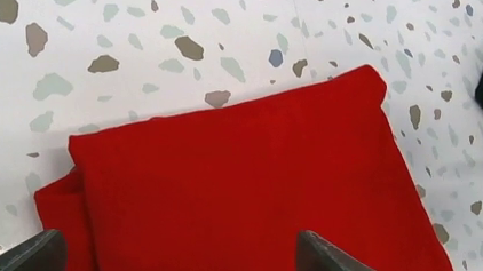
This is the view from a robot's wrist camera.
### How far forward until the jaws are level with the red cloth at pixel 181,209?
That'd be 6.5 cm.

